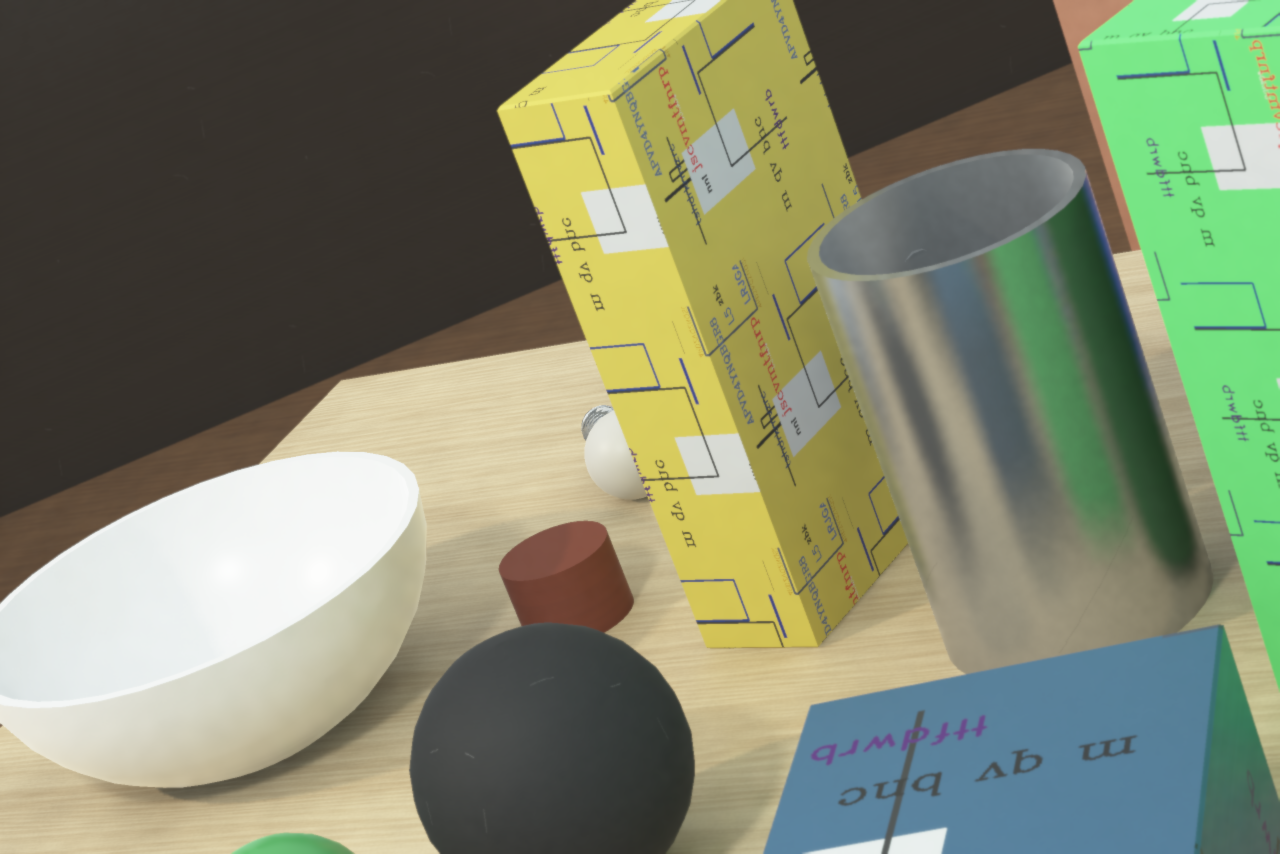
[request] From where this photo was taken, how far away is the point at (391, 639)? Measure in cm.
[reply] 85.5 cm.
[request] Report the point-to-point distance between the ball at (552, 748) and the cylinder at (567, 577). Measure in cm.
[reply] 16.3 cm.
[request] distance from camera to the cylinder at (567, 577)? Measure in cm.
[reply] 86.3 cm.
